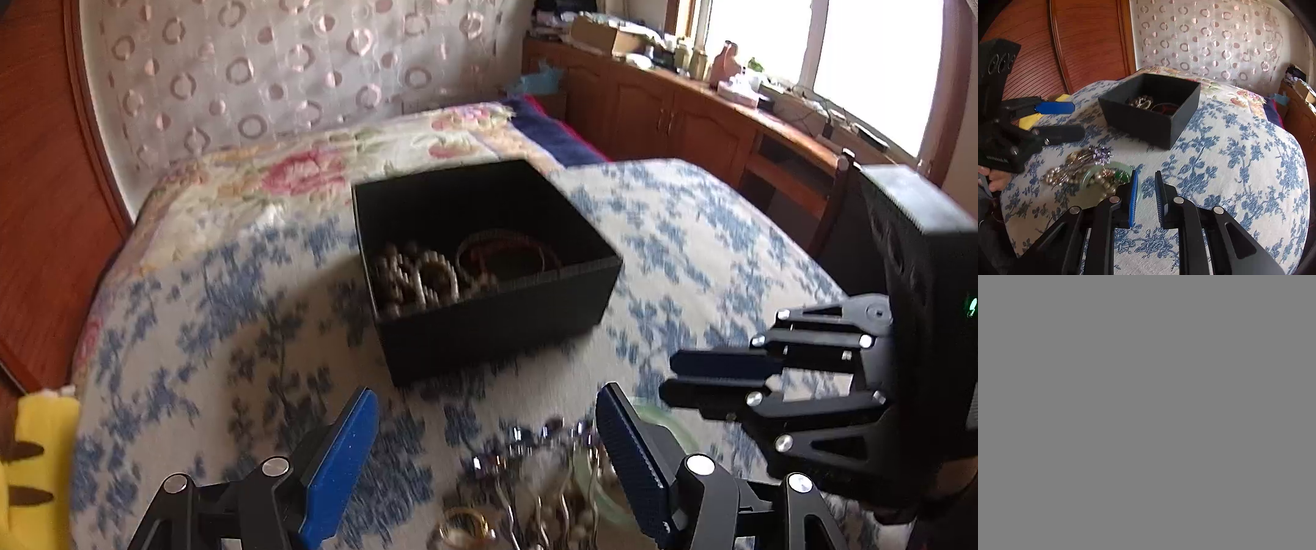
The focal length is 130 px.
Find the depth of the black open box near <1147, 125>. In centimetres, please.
16.3cm
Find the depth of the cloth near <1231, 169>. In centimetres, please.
14.4cm
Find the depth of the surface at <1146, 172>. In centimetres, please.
15.6cm
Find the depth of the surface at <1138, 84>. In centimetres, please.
25.5cm
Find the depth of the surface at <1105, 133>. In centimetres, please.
21.4cm
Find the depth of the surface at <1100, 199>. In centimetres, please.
13.5cm
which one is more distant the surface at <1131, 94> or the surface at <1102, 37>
The surface at <1102, 37>
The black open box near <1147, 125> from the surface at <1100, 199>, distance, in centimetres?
10.7cm
